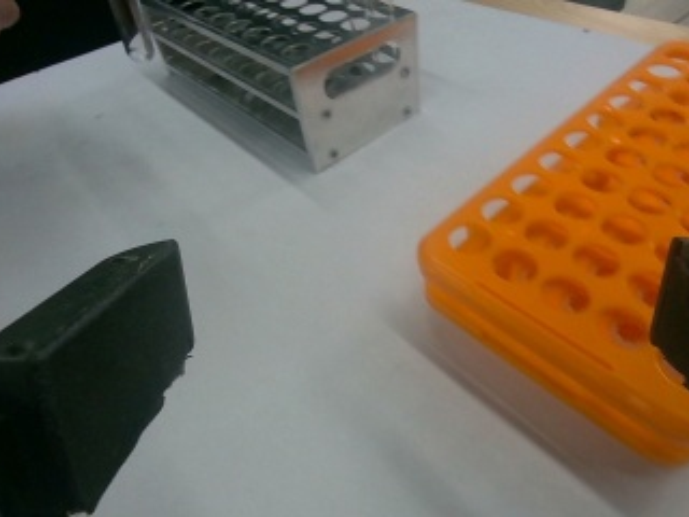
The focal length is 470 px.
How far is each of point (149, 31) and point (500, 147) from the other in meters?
0.346

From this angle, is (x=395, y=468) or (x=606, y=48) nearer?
(x=395, y=468)

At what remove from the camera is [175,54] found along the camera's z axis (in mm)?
422

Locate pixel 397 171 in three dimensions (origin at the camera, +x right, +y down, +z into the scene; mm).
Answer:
(36, -58, 310)

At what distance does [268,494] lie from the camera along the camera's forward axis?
0.607 ft

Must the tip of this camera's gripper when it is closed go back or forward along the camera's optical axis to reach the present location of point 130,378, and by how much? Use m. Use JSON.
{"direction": "back", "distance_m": 0.040}

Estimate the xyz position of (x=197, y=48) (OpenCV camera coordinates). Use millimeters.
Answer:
(-113, -163, 373)

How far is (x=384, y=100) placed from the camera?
1.069ft

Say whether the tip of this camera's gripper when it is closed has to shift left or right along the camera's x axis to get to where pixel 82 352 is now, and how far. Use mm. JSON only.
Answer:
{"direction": "left", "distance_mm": 52}

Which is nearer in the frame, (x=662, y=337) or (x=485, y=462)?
(x=662, y=337)

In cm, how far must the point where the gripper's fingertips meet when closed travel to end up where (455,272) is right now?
7.6

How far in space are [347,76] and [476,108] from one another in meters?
0.108

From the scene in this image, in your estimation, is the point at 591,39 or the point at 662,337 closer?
the point at 662,337

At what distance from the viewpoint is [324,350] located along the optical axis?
0.740ft

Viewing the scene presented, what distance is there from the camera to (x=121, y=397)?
7.0 centimetres

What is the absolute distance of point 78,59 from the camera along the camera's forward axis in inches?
20.53

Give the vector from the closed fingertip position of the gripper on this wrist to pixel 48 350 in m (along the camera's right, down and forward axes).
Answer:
(-0.054, 0.004, -0.053)

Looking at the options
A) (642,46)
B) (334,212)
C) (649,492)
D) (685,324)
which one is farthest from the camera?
(642,46)

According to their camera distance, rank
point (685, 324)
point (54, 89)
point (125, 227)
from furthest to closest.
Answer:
point (54, 89)
point (125, 227)
point (685, 324)

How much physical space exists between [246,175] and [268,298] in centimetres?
11.5

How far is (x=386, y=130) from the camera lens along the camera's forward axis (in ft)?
1.122

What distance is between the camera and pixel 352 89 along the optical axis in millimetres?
303

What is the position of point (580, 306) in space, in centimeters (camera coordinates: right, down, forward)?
(8.7, 1.8, 16.5)

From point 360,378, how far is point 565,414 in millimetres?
88

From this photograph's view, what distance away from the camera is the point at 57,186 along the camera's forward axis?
361 mm

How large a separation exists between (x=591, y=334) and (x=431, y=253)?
6.8cm

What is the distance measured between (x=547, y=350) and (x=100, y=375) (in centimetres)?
14.1
